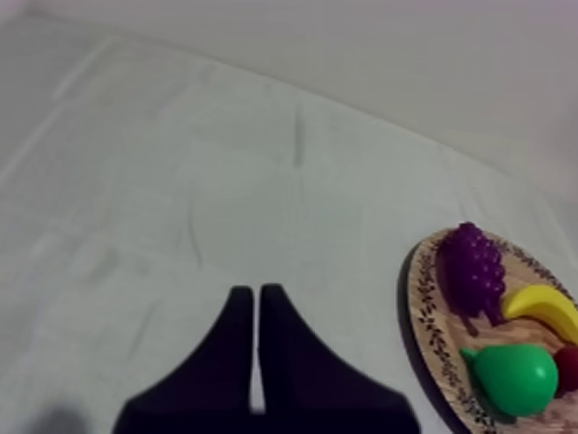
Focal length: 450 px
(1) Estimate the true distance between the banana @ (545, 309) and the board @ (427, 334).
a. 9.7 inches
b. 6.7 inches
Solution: b.
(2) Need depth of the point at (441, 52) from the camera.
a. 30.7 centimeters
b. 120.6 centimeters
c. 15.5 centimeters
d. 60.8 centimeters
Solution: d.
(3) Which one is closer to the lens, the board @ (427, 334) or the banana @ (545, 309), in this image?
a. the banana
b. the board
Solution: b.
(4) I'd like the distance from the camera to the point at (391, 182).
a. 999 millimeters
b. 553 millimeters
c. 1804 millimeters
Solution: b.
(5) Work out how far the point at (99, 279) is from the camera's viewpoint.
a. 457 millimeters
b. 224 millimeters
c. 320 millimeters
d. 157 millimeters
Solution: c.
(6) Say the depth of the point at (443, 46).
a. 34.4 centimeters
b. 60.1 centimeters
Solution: b.
